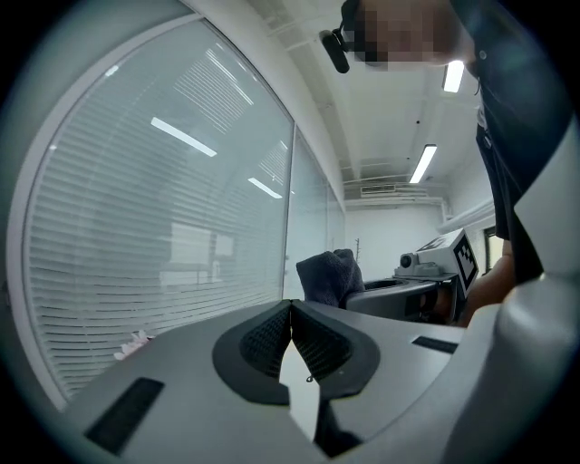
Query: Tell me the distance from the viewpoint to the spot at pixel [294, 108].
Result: The depth is 1038 mm.
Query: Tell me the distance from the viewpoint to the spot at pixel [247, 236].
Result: The depth is 609 mm.
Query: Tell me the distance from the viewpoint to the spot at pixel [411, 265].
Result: The depth is 146 mm.
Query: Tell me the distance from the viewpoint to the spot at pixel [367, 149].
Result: The depth is 2273 mm.
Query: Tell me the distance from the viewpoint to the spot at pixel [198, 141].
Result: The depth is 383 mm.
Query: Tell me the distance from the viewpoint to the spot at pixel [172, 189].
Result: The depth is 333 mm.
